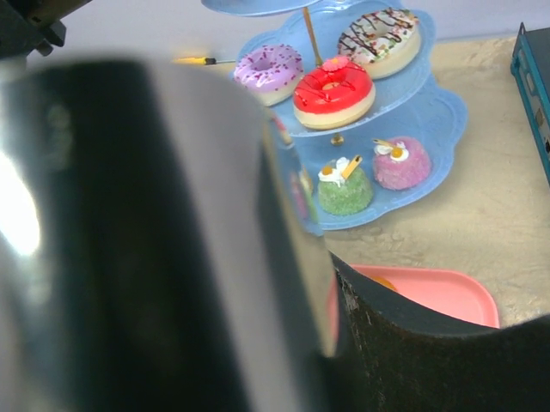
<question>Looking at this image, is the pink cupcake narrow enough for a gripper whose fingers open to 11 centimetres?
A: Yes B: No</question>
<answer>A</answer>
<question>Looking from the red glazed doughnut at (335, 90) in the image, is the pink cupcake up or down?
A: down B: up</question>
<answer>A</answer>
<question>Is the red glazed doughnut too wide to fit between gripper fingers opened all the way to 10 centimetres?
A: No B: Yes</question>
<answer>A</answer>
